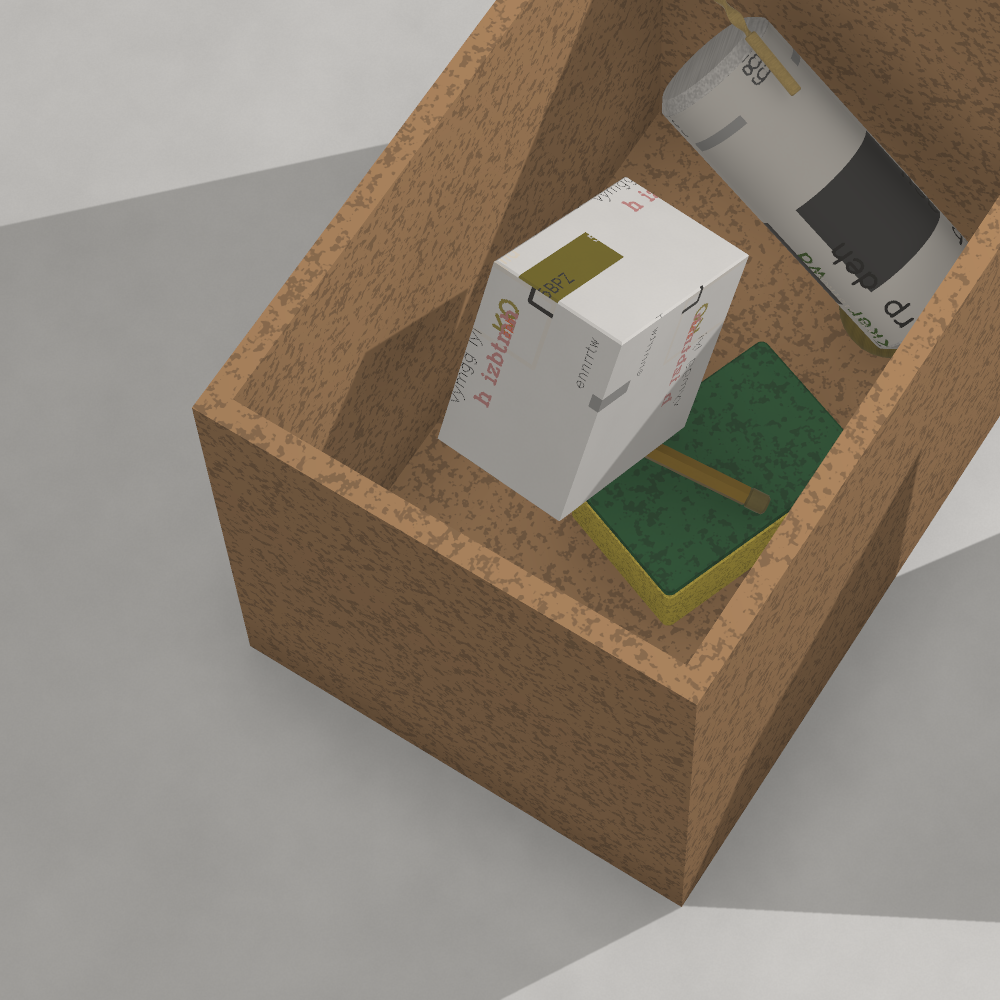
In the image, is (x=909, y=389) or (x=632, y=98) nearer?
(x=909, y=389)

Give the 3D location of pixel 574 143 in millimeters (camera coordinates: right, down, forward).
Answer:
(29, -141, 1394)

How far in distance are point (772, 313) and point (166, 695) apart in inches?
11.52

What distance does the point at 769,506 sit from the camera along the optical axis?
1.365 m

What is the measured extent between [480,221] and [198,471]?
171mm

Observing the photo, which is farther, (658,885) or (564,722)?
(658,885)

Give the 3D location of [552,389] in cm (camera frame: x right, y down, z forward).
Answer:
(1.9, -4.0, 127.4)

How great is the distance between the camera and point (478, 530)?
4.610ft

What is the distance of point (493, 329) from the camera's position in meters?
1.278

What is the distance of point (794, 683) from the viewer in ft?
4.280

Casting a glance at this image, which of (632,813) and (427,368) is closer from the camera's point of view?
(632,813)

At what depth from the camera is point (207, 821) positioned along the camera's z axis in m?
1.362

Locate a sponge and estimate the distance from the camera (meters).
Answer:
[696, 523], 1.363 meters

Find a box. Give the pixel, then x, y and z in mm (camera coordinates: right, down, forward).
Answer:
(590, 346), at (32, -55, 1255)

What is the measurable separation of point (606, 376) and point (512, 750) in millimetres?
148

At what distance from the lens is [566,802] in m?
1.317

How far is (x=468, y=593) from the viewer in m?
1.183

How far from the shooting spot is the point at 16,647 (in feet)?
4.571

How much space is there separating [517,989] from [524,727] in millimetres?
120
